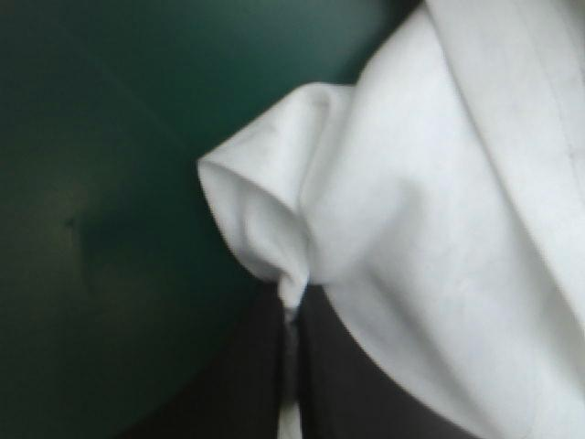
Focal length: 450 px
* **point x=220, y=261 range from camera:** 4.8 inches
* **camera-nearest of point x=454, y=159 and point x=86, y=404:** point x=454, y=159
* **point x=80, y=48 camera depth:** 4.2 inches
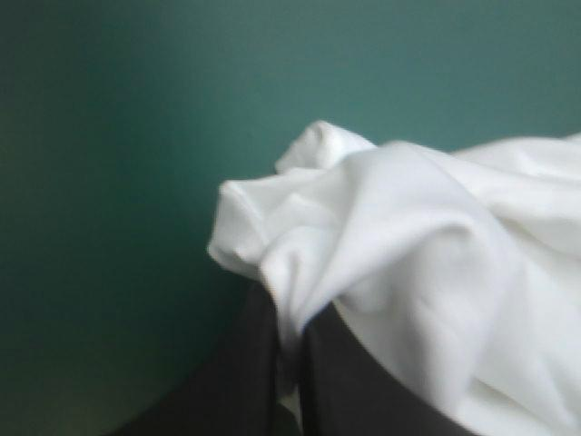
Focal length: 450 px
* **point x=27, y=98 range from camera:** 8.0 inches
* **camera-nearest of point x=303, y=279 and point x=201, y=13:** point x=303, y=279
* **point x=468, y=130 camera depth:** 8.0 inches
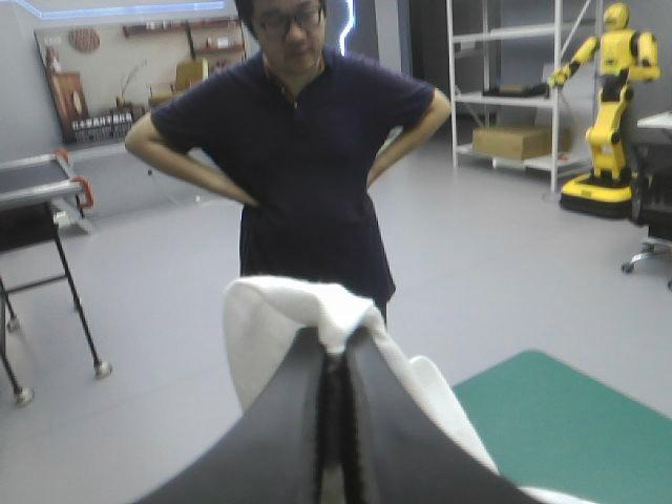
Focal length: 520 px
* **point x=133, y=170 range from camera:** 210.8 inches
* **camera-nearest of the table at x=571, y=421 and point x=322, y=320:** point x=322, y=320
* **point x=152, y=98 camera depth:** 208.1 inches
